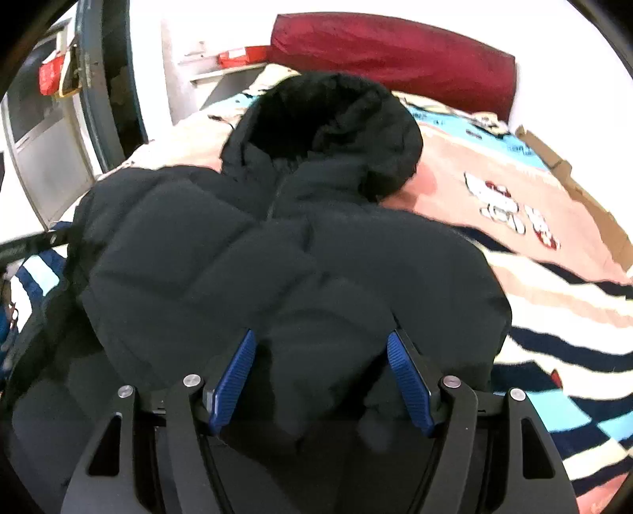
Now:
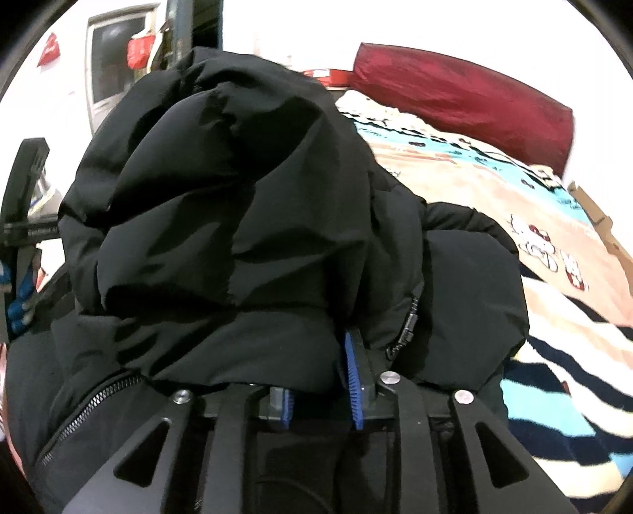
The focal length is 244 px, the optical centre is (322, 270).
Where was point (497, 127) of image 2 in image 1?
[433, 80]
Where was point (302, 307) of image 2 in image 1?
moved
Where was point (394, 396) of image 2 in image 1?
on the gripper
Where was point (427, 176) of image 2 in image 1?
hidden
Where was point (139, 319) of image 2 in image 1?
moved
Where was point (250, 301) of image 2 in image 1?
moved
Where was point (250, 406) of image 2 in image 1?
on the gripper
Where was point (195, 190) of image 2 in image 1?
moved
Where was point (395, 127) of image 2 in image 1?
hidden
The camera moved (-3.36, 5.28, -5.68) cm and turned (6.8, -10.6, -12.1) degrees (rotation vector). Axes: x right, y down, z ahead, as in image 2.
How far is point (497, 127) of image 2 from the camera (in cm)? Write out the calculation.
In image 1: (433, 80)
Lens distortion: too large to triangulate
Depth by eye ≈ 93.2 cm
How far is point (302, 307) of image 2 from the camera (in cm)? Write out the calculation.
In image 1: it moved, so can't triangulate
Depth by eye ≈ 8.9 cm
